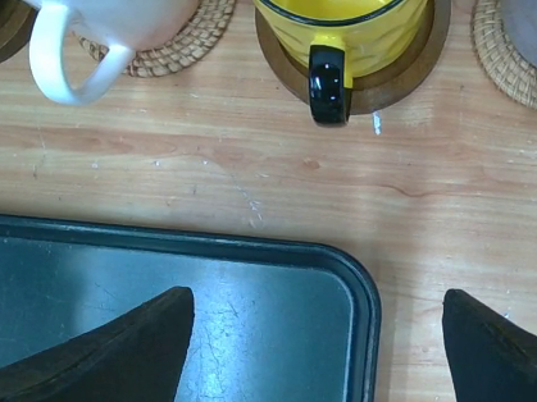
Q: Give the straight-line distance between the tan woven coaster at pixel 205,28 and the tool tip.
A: ~21.1 centimeters.
